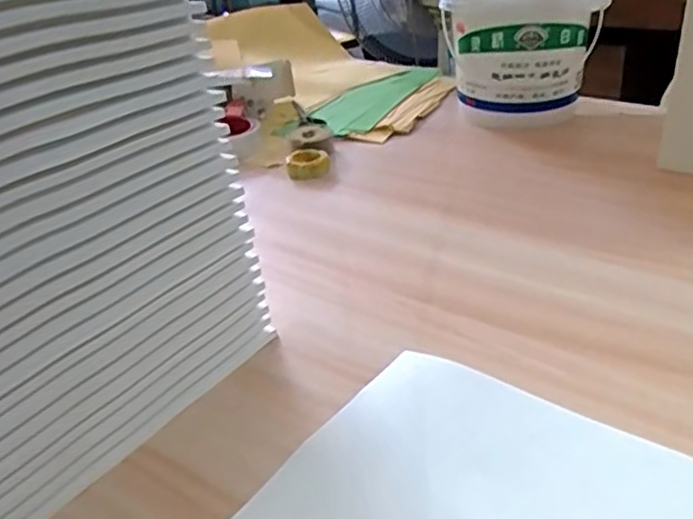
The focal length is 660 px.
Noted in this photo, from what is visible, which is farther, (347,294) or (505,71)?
(505,71)

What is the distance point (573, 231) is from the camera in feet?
2.625

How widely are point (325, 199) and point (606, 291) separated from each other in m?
0.420

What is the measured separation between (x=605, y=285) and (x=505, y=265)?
11.1 centimetres

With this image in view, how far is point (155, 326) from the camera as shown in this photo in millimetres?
570

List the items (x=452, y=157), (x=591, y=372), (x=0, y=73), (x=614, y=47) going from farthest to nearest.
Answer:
1. (x=614, y=47)
2. (x=452, y=157)
3. (x=591, y=372)
4. (x=0, y=73)

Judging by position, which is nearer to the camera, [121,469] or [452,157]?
[121,469]

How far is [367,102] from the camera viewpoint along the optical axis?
122.3cm

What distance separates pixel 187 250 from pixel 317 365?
16.6 centimetres

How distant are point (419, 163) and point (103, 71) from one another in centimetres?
60.2

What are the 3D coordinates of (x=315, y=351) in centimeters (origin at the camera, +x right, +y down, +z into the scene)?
(-3.1, 9.2, 65.9)

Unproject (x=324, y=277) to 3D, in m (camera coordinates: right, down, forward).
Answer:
(-0.026, 0.021, 0.785)

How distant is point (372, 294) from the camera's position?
72.7 centimetres

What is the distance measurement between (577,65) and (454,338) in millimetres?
619

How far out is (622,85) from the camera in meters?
2.616

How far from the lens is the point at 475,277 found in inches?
28.77

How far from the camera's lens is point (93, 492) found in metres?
0.532

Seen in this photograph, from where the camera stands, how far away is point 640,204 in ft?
2.757

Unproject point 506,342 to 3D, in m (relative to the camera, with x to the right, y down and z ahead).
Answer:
(0.157, 0.082, 0.639)

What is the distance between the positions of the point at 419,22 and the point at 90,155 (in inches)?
48.08

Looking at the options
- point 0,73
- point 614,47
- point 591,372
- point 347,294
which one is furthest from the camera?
point 614,47

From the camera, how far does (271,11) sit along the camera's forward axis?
60.19 inches

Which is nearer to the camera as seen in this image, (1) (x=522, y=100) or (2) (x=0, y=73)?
(2) (x=0, y=73)
